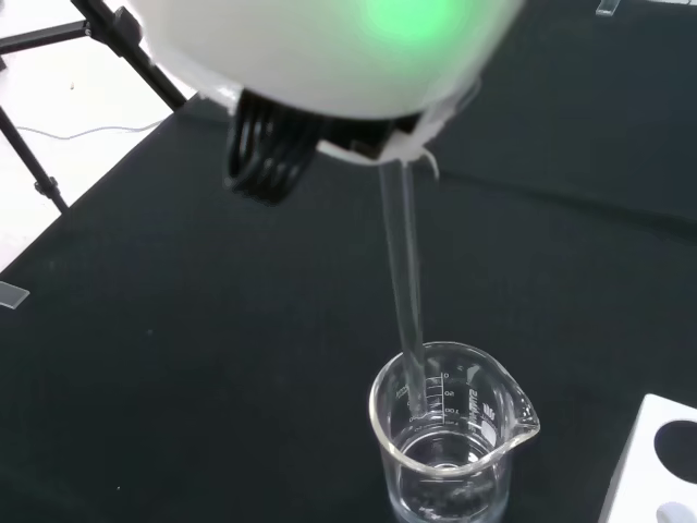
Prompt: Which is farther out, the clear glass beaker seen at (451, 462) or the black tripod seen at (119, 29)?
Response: black tripod

